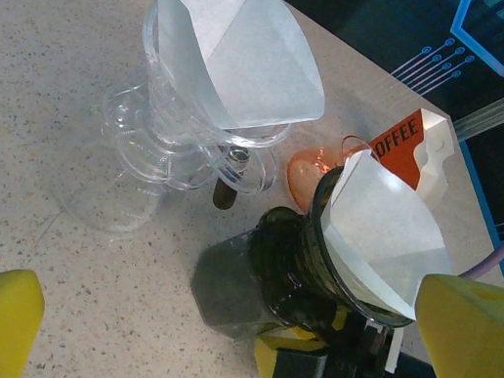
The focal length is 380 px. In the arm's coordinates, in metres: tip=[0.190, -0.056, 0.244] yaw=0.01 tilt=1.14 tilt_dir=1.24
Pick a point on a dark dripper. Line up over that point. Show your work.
Dark dripper: pixel (301, 262)
Going straight down, the gripper lands at: (28, 351)
Gap right in the image ≈ 0.126 m
Gap up in the image ≈ 0.051 m
Image right, in the arm's axes = (cos(yaw), sin(yaw)) = (cos(0.01), sin(0.01)) = (1.000, 0.010)
Image up, in the arm's axes = (-sin(yaw), cos(yaw)) = (-0.010, 1.000)
Move = gap right × image right + gap up × image up = 0.126 × (1.000, 0.010) + 0.051 × (-0.010, 1.000) = (0.125, 0.052) m
Target = tip + move = (0.190, -0.056) + (0.125, 0.052) = (0.315, -0.004) m
Distance to move = √(0.125² + 0.052²) = 0.135 m
Lined up to begin with (within 0.02 m)? 0.135 ≥ 0.02, so no
